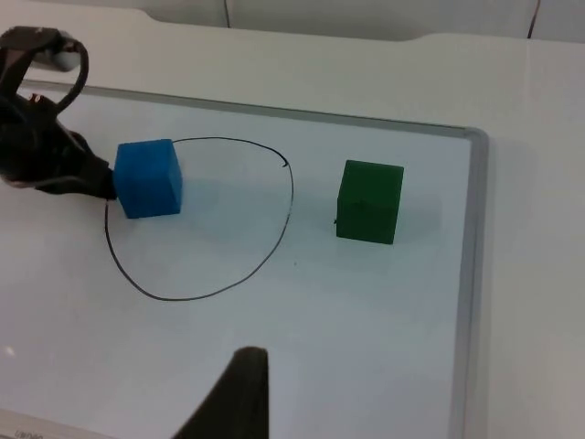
Give me the depth of the blue cube located at 147,177. (Unit: cm) Number only.
Answer: 48
Can I get the width of the green cube located at 369,202, in cm? Number only.
Answer: 5
